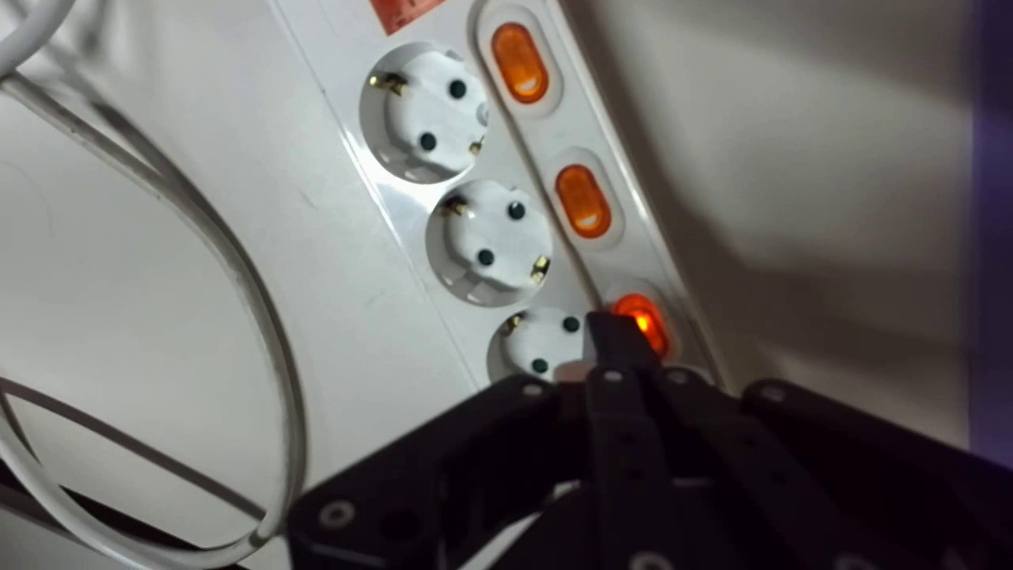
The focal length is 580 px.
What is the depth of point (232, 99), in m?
0.22
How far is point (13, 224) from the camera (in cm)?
25.9
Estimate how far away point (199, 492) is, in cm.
28.1
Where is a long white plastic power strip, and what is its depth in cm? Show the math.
Location: (455, 80)
Opposite edges: (399, 241), (615, 130)
Apparent span = √((615 - 399)² + (241 - 130)²) = 243 px
Actual span ≈ 7.6 cm
Depth = focal length · actual span / apparent span = 580 · 7.6 / 243 = 18.1 cm
